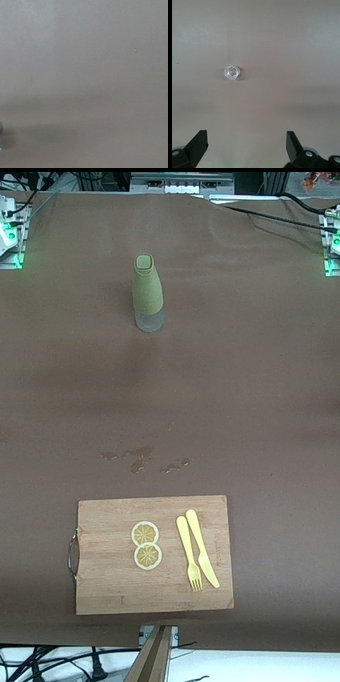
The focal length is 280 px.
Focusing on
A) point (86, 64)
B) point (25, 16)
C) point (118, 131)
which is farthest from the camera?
point (118, 131)

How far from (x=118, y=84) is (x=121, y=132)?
4.39 inches

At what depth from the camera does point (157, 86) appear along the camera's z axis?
2.170ft

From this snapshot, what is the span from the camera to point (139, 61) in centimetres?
64.3

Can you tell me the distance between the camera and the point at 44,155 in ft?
2.06

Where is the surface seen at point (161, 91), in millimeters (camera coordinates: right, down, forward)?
(169, 19, 665)

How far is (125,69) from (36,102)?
0.21m

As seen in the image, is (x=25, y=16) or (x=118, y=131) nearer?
(x=25, y=16)

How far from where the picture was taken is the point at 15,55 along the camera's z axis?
1.909ft

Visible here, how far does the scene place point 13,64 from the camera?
584mm

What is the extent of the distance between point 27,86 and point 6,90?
4.6 centimetres

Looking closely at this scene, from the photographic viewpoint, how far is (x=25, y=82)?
595 mm

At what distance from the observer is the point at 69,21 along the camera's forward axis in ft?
1.96

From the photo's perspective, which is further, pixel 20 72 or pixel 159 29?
pixel 159 29

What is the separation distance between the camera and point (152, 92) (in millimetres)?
661

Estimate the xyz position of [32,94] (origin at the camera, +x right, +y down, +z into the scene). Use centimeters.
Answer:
(-11.2, 2.3, 60.2)

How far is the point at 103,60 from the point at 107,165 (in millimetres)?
246

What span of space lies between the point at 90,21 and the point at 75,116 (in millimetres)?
206

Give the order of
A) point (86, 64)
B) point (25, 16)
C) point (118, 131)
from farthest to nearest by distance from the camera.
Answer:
1. point (118, 131)
2. point (86, 64)
3. point (25, 16)

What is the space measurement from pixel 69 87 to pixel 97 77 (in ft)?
0.21

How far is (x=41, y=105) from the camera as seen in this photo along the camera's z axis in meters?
0.61

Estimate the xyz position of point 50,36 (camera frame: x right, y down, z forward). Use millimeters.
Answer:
(-71, -99, 593)
